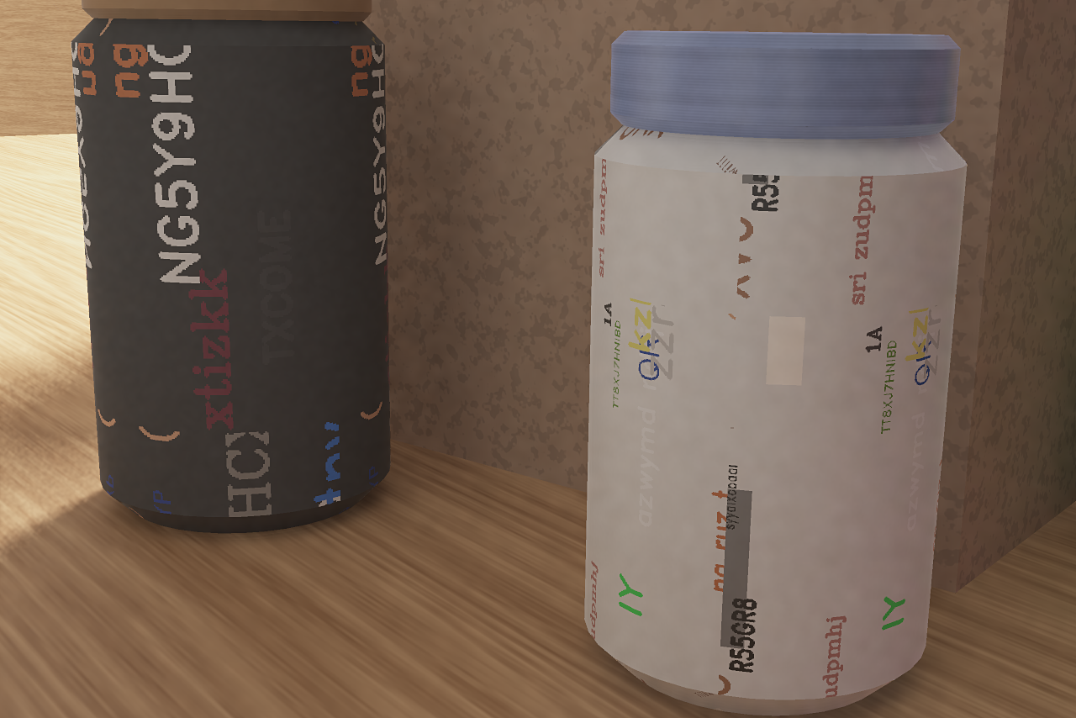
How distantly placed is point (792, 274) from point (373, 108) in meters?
0.13

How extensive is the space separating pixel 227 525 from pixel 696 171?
0.15 m

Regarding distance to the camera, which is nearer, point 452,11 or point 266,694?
point 266,694

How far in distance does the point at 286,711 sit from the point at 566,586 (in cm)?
7.1

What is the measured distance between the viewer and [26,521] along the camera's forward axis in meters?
0.31

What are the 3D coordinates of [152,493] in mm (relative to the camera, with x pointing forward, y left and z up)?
(300, 84, -29)

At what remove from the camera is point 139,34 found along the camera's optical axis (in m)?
0.28

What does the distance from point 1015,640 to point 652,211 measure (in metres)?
0.11

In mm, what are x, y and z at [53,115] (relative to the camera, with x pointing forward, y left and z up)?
(3283, 1154, 580)

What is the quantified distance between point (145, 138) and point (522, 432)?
0.386ft

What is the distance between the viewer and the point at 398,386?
369 millimetres

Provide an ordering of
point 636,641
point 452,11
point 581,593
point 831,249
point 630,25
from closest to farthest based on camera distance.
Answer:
point 831,249 → point 636,641 → point 581,593 → point 630,25 → point 452,11

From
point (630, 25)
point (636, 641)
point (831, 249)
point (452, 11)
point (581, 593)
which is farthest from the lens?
point (452, 11)

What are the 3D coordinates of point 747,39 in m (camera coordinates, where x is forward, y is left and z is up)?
(0.201, -0.031, 0.047)

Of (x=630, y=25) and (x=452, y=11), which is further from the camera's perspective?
(x=452, y=11)

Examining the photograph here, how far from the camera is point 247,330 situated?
289 millimetres

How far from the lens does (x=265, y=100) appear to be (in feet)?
0.92

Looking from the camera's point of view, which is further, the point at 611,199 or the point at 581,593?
the point at 581,593

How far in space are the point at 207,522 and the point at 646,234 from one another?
136 mm

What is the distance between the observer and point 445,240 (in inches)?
13.73

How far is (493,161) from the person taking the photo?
0.33 m

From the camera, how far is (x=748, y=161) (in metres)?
0.20

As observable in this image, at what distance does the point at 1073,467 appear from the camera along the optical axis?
32.7 centimetres
